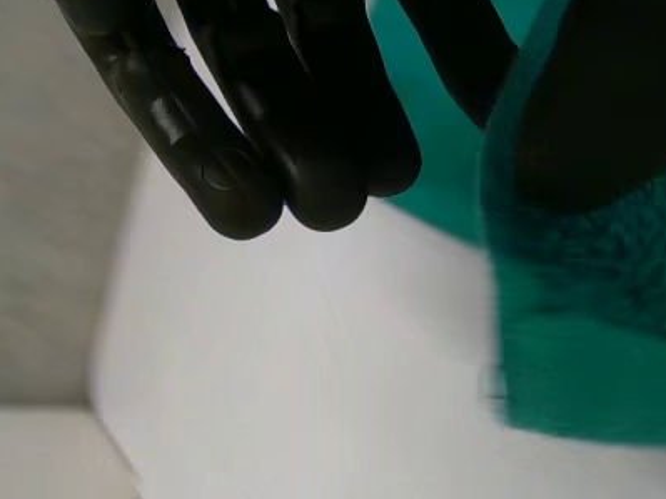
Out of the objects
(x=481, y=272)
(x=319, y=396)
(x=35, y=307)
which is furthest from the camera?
(x=35, y=307)

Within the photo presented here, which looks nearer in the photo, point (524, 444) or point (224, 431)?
point (524, 444)

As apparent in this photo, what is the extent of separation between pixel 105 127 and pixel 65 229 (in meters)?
0.100

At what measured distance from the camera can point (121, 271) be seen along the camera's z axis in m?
0.648

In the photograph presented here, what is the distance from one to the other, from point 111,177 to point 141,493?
286 mm

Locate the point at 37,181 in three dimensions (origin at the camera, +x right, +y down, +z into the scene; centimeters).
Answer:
(-25.8, -6.1, 60.0)

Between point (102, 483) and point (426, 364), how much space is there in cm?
35.0

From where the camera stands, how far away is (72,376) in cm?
65.6

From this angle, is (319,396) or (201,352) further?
(201,352)

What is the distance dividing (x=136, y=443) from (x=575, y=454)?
1.352 ft

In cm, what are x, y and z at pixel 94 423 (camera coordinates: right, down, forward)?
(-21.5, 15.8, 62.1)

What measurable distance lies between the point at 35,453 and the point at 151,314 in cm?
14.2

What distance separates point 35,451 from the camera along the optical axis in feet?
1.829

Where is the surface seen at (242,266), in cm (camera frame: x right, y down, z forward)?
(-5.8, 1.1, 44.2)

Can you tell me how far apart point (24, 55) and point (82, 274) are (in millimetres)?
200

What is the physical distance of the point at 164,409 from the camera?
505 mm

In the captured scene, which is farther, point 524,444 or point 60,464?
point 60,464

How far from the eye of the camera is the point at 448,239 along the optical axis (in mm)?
282

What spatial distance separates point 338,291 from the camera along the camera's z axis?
34.4 cm

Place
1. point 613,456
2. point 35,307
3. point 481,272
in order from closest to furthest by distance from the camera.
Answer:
point 613,456 → point 481,272 → point 35,307

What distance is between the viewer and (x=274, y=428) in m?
0.370

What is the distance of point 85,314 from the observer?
2.137 ft

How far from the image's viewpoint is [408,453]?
0.279 metres
